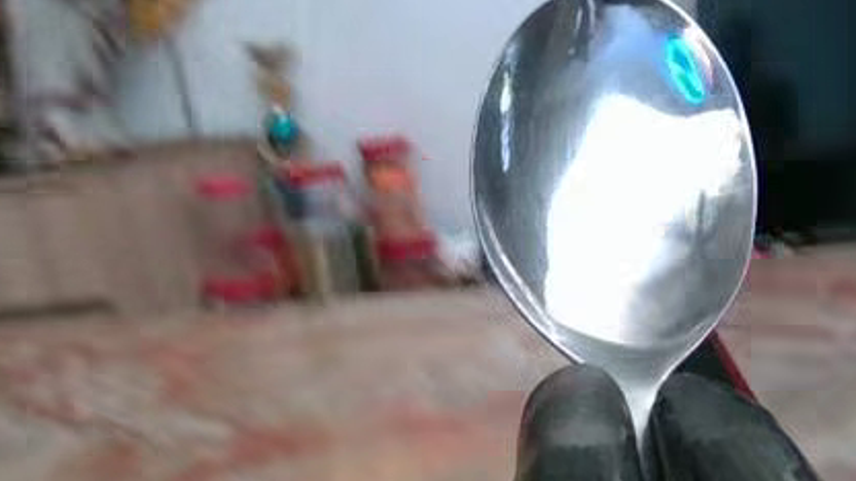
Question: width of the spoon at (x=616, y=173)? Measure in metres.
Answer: The spoon at (x=616, y=173): about 0.046 m.

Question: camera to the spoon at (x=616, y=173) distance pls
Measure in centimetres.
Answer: Roughly 11.7 cm from the viewpoint.

